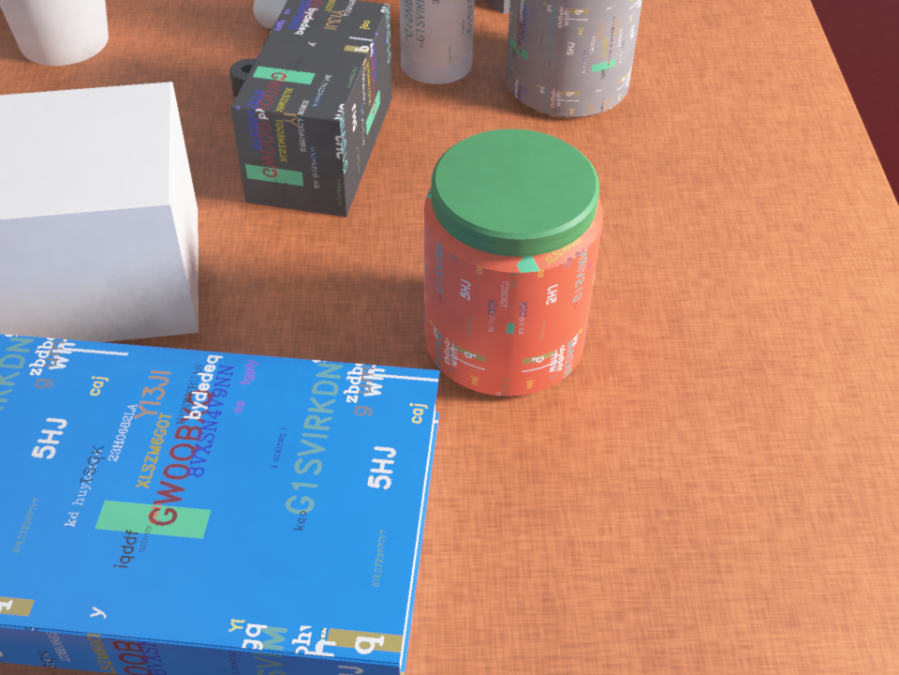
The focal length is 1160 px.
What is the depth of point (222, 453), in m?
0.55
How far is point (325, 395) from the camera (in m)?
0.58
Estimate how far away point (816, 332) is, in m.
0.66
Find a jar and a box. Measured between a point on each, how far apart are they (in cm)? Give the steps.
Jar: pixel (509, 260), depth ≈ 54.8 cm
Box: pixel (314, 105), depth ≈ 67.1 cm
Offset in the image plane ≈ 14.5 cm
Depth offset = 67.1 - 54.8 = 12.3 cm
Straight-line distance = √(offset in the image plane² + depth offset²) = √(14.5² + 12.3²) = 19.0 cm
